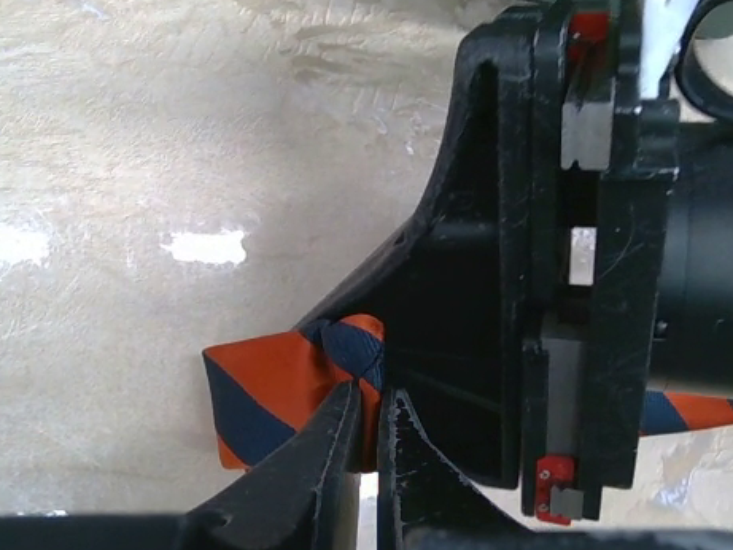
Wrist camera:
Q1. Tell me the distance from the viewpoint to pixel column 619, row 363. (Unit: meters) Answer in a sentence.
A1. The distance from the camera to pixel column 619, row 363 is 0.104 meters.

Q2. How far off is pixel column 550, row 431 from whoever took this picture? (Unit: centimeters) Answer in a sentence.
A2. Pixel column 550, row 431 lies at roughly 11.9 centimeters from the camera.

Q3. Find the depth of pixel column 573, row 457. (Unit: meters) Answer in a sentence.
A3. From where the picture was taken, pixel column 573, row 457 is about 0.120 meters away.

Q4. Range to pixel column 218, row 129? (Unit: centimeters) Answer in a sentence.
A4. The estimated depth of pixel column 218, row 129 from the camera is 20.2 centimeters.

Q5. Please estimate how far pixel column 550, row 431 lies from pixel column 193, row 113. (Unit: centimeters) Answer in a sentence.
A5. Pixel column 550, row 431 and pixel column 193, row 113 are 14.6 centimeters apart.

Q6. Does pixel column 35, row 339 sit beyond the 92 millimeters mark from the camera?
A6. Yes.

